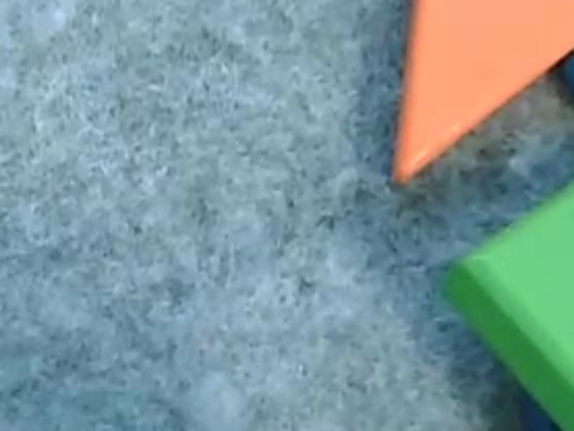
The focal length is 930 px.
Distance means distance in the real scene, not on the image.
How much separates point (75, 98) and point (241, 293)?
0.120 feet

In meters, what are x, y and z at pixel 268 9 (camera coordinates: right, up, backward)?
(-0.003, 0.029, -0.135)

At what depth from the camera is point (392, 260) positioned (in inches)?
5.11

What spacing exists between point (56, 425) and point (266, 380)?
31mm

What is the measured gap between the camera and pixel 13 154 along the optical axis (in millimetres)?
134

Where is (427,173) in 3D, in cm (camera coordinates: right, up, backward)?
(1.9, 0.6, -13.1)

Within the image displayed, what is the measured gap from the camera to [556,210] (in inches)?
4.59

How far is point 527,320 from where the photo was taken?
109 millimetres

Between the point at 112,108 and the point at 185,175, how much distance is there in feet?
0.046

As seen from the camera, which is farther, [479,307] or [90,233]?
[90,233]

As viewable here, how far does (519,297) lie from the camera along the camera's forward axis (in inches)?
4.31

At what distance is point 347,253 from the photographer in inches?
5.13

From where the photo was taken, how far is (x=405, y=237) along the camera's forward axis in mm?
130

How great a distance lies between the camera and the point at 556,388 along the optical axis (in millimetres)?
110

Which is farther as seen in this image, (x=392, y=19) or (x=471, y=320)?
(x=392, y=19)

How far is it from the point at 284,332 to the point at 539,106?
1.82 inches

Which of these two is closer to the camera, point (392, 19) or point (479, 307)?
point (479, 307)

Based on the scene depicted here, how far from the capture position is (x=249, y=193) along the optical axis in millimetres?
132

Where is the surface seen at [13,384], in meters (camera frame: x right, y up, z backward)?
(-0.039, -0.024, -0.130)

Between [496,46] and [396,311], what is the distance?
0.037 metres
